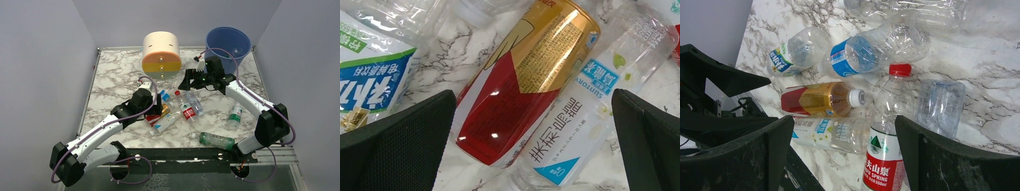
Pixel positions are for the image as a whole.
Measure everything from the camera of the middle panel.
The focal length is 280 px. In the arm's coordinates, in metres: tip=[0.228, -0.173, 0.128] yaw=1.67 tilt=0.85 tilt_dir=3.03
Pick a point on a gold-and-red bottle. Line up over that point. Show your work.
Gold-and-red bottle: pixel (528, 76)
Where the gripper would land: (518, 81)
Offset right in the image: about 0.007 m
Offset up in the image: about 0.003 m
Image right, in the arm's axes = (cos(yaw), sin(yaw)) = (cos(1.67), sin(1.67)) = (-0.099, 0.995)
Image up, in the arm's axes = (-sin(yaw), cos(yaw)) = (-0.995, -0.099)
Move = offset right * image right + offset up * image up = 0.007 * (-0.099, 0.995) + 0.003 * (-0.995, -0.099) = (-0.004, 0.007) m
Target = tip + move = (0.228, -0.173) + (-0.004, 0.007) = (0.224, -0.166) m
Distance to move = sqrt((-0.004)^2 + 0.007^2) = 0.008 m
Lined up to begin with (within 0.02 m)? 0.008 < 0.02, so yes
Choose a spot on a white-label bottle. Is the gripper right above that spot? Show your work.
White-label bottle: pixel (579, 114)
Where the gripper would land: (518, 81)
Offset right in the image: about 0.051 m
Offset up in the image: about -0.030 m
Image right, in the arm's axes = (cos(yaw), sin(yaw)) = (cos(1.67), sin(1.67)) = (-0.099, 0.995)
Image up, in the arm's axes = (-sin(yaw), cos(yaw)) = (-0.995, -0.099)
Move = offset right * image right + offset up * image up = 0.051 * (-0.099, 0.995) + (-0.030) * (-0.995, -0.099) = (0.025, 0.054) m
Target = tip + move = (0.228, -0.173) + (0.025, 0.054) = (0.253, -0.119) m
Distance to move = sqrt(0.025^2 + 0.054^2) = 0.060 m
Lined up (within 0.02 m)? 0.060 >= 0.02, so no
